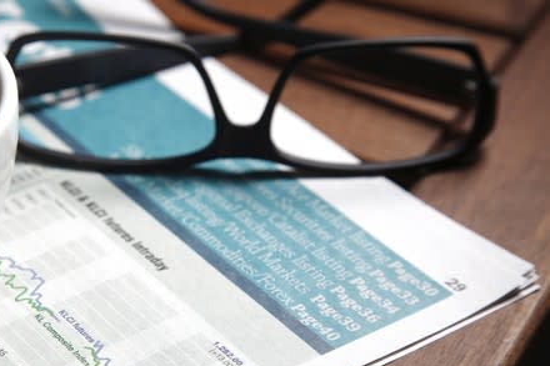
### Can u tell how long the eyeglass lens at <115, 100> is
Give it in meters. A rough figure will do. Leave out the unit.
0.06

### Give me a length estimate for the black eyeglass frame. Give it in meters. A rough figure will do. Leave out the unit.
0.13

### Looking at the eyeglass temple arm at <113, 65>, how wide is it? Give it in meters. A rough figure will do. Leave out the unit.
0.01

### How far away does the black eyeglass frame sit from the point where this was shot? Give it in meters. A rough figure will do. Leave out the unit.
0.35

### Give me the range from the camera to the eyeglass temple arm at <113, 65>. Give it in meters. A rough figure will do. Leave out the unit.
0.38

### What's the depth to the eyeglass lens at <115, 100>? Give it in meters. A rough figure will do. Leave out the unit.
0.37

